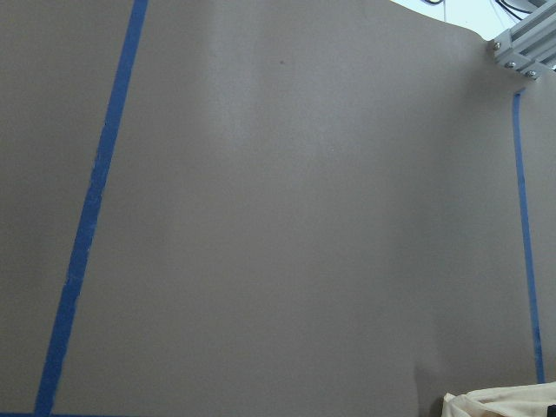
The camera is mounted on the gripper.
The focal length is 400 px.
Query: What's the depth of pixel (35, 148) in this frame?
A. 26.0 cm
B. 15.5 cm
Result: A.
Query: Any idea how far pixel (481, 259) is from pixel (38, 236)?
A. 23.1 cm
B. 36.1 cm
C. 56.4 cm
Result: B.
Query: If you stretched a string from pixel (145, 229) straight to pixel (150, 255), how long would it be?
A. 0.8 cm
B. 1.8 cm
Result: B.
Query: checking depth order, pixel (145, 229) or pixel (241, 37) nearer the camera?
A. pixel (241, 37)
B. pixel (145, 229)
Result: B.
Query: How far away from the viewer does pixel (115, 373) sit?
A. 12.3 cm
B. 48.6 cm
C. 96.6 cm
D. 24.4 cm
Result: D.
Query: Is it more than 40 cm from the camera to pixel (38, 236)?
A. No
B. Yes
Result: A.
Query: In the actual world, pixel (241, 37) is how far from pixel (35, 148)?
A. 18.2 cm
B. 53.0 cm
C. 10.7 cm
D. 31.1 cm
Result: A.
Query: Tell me how far into the scene pixel (481, 259) sits, measured from the camera.
A. 75.2 cm
B. 37.5 cm
Result: B.
